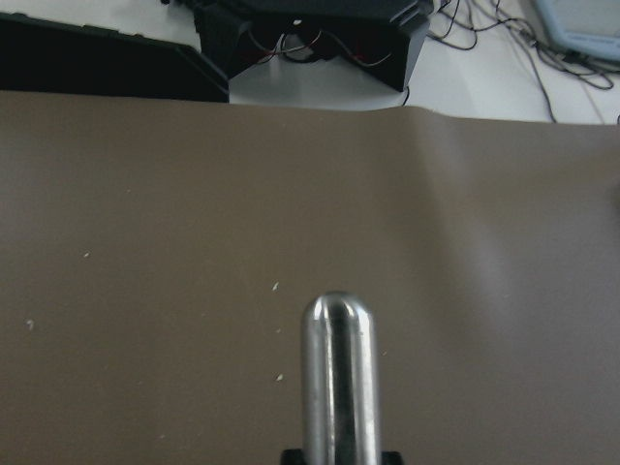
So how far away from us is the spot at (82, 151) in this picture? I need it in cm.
I'd say 42.9 centimetres.
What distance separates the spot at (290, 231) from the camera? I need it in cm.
Looks like 41.4 centimetres.
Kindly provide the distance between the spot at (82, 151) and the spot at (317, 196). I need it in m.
It comes to 0.228 metres.
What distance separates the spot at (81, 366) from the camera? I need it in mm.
About 323 millimetres from the camera.
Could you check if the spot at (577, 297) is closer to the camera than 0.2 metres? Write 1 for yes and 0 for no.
0
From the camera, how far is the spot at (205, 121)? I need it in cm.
That's 47.4 centimetres.
